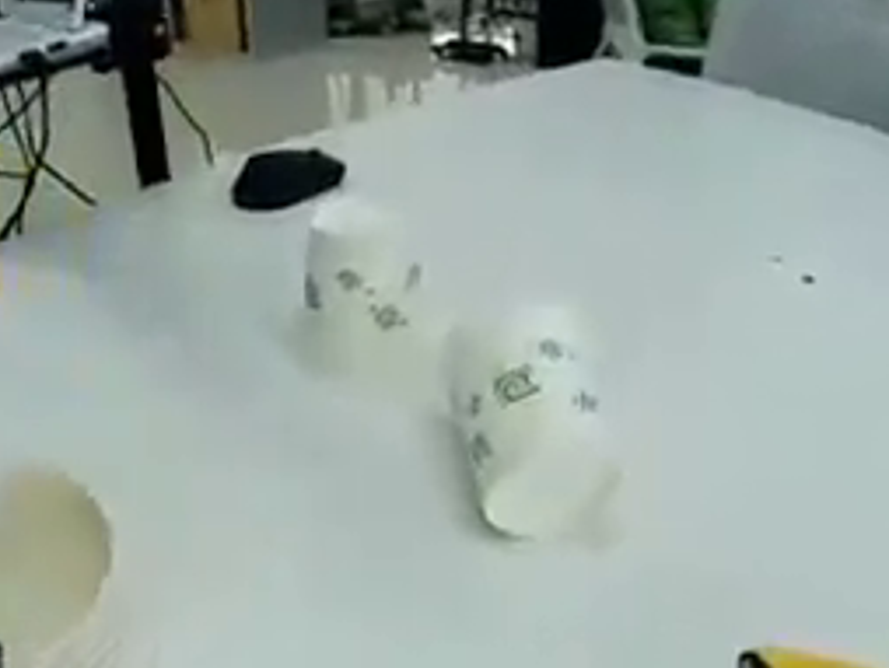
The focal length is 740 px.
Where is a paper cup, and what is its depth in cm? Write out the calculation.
Position in the image: (365, 320)
Edges: (365, 204), (365, 379)
Size in the image = 379 - 204 = 175 px
Physical size ≈ 8.9 cm
Depth = focal length × physical size / size in the image = 740 × 8.9 / 175 = 37.6 cm
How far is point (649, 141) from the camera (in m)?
0.752
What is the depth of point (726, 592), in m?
0.255
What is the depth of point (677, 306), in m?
0.447
